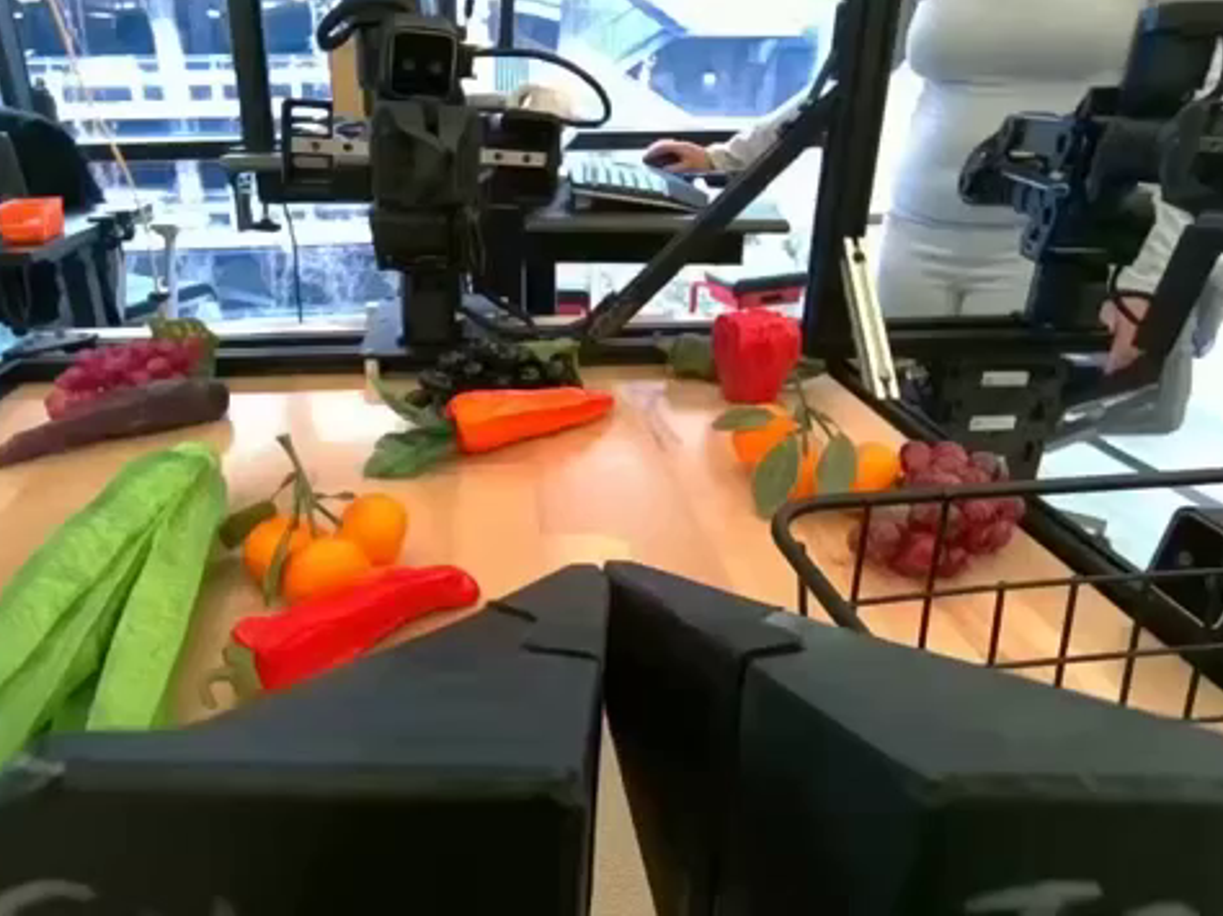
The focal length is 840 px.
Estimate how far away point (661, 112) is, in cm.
230.2
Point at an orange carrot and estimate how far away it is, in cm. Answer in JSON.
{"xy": [499, 416], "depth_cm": 59.3}
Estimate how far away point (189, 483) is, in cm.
44.0
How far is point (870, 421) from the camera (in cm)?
67.3
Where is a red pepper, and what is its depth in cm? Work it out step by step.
Position in the image: (757, 334)
Edges: (715, 354), (798, 354)
Size in the image = 798 - 715 = 83 px
Real size ~ 6.6 cm
Depth = focal length * real size / size in the image = 840 * 6.6 / 83 = 66.8 cm
